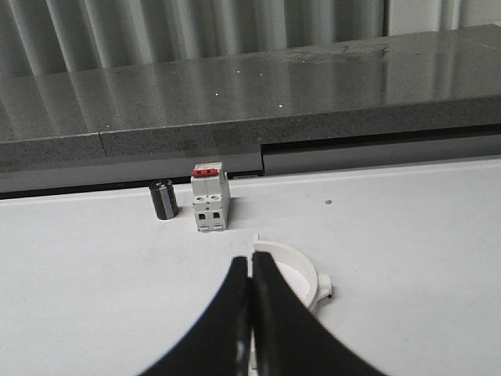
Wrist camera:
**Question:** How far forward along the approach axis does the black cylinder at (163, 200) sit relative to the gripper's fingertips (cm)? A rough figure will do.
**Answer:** 36

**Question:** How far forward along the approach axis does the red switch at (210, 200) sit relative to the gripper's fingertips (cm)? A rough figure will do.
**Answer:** 32

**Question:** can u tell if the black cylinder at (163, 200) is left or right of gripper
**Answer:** left

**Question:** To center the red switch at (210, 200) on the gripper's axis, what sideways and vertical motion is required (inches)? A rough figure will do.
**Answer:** 2 to the left, then 4 down

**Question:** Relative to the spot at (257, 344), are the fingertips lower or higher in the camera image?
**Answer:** higher

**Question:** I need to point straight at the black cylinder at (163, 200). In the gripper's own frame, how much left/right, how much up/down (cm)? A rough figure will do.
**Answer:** 12 to the left, then 13 down

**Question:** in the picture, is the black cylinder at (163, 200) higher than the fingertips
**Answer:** yes

